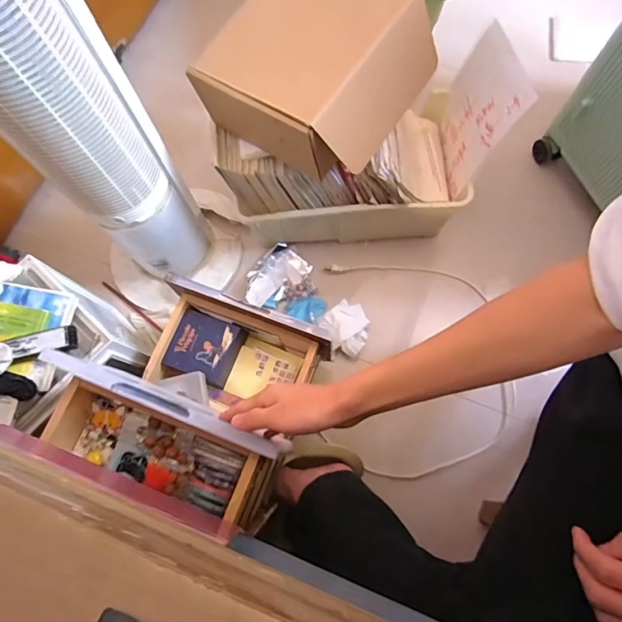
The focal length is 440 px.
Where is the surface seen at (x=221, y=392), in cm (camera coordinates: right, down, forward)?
(-15.1, 13.8, 74.3)

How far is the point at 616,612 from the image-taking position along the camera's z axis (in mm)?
303

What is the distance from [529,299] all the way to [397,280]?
65.2 centimetres

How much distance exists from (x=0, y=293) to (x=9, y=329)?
0.061 meters

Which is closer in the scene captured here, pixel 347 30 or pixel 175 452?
pixel 175 452

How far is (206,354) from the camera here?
72.3 centimetres

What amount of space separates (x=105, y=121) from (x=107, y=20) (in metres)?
0.813

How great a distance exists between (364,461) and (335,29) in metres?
0.762

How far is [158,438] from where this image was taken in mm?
530

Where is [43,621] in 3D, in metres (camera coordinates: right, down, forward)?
(-0.095, 0.111, 0.157)

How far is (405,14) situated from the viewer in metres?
0.636

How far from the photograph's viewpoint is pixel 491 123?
2.545 feet

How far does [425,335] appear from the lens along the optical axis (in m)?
0.950

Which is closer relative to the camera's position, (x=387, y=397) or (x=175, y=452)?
(x=387, y=397)

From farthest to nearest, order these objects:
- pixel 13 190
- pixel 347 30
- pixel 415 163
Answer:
pixel 13 190 > pixel 415 163 > pixel 347 30

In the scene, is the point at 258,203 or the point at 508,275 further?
the point at 508,275

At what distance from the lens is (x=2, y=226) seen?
1.068 m

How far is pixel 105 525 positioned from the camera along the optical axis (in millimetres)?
173

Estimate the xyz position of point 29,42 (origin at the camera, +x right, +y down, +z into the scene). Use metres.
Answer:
(-0.277, -0.265, 0.439)

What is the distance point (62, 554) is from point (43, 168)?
22.56 inches

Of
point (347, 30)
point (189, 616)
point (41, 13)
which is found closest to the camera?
point (189, 616)

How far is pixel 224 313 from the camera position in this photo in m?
0.732

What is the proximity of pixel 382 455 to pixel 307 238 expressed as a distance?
19.07 inches
